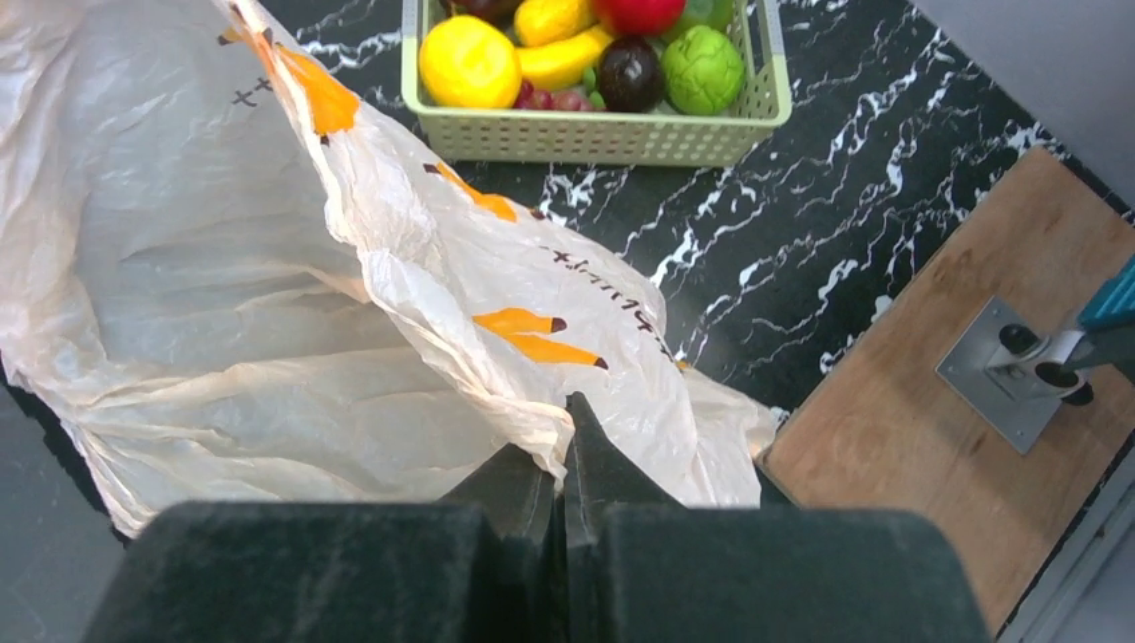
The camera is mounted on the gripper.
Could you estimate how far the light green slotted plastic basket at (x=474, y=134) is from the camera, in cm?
44.8 centimetres
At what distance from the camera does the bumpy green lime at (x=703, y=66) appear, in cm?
46.9 centimetres
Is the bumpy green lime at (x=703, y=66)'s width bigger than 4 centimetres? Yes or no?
yes
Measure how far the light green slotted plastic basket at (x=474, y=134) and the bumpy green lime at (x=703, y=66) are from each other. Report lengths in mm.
194 millimetres
